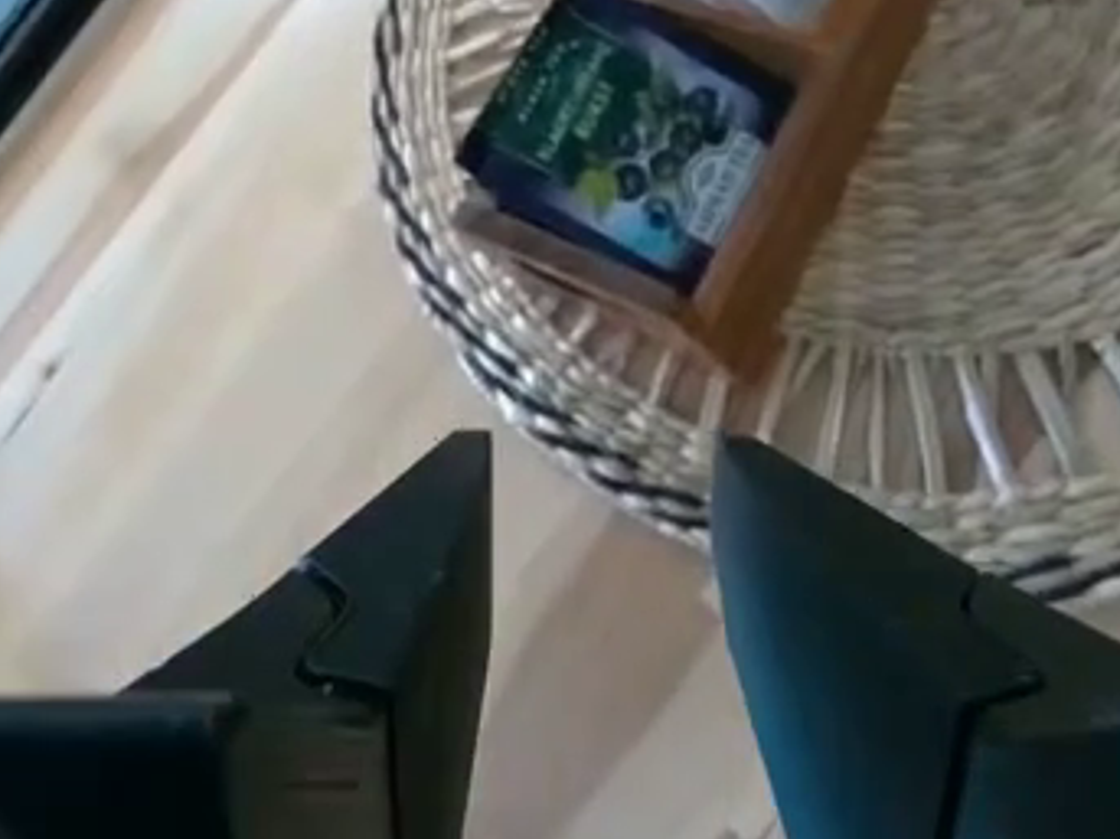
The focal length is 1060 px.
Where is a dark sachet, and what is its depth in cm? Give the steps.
Location: (618, 132)
Edges: (510, 69), (740, 201)
Apparent span = √((740 - 510)² + (201 - 69)²) = 265 px
Physical span ≈ 7.1 cm
Distance = focal length × physical span / apparent span = 1060 × 7.1 / 265 = 28.4 cm
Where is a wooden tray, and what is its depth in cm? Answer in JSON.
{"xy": [847, 102], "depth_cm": 28.7}
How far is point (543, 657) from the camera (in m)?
0.307
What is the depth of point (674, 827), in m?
0.279
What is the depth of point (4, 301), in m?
0.441
